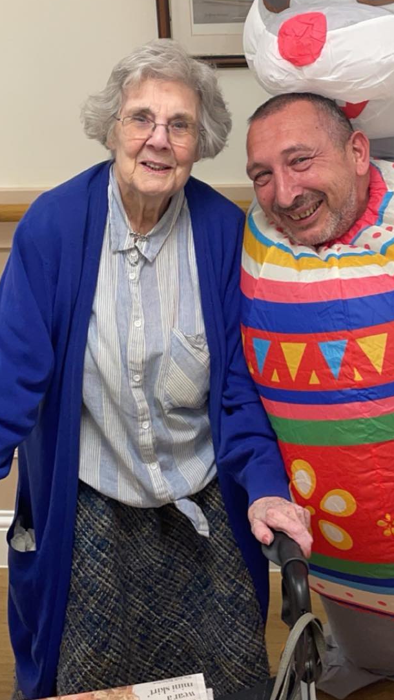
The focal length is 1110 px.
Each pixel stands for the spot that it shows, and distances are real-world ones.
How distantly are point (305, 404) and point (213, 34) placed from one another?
1.15 metres

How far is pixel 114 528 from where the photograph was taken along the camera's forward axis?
6.19ft

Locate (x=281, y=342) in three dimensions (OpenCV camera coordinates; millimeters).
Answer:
(127, -12, 1676)

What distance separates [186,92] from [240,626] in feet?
2.90

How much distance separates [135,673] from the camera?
6.41 feet

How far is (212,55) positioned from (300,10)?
0.79m

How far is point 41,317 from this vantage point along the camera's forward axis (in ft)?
5.81

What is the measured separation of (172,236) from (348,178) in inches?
12.9

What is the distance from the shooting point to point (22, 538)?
1905 mm

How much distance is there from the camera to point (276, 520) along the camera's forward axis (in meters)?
1.64

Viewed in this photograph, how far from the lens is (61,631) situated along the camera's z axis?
6.22ft

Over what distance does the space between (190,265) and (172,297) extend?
6 cm

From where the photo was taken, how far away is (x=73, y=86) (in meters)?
2.60

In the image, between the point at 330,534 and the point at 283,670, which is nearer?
the point at 283,670

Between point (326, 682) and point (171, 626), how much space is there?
62 cm

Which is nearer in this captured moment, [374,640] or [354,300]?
[354,300]

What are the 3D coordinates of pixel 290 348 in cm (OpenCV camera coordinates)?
(14, 0, 166)

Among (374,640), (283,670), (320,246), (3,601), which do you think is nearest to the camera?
(283,670)

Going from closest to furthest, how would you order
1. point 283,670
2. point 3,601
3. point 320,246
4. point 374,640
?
point 283,670 < point 320,246 < point 374,640 < point 3,601

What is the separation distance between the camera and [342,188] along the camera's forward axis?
1671 millimetres

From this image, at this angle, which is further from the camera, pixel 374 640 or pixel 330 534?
pixel 374 640

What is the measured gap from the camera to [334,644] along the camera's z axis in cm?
248

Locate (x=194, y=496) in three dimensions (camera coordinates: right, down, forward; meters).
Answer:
(0.00, 0.25, 1.91)
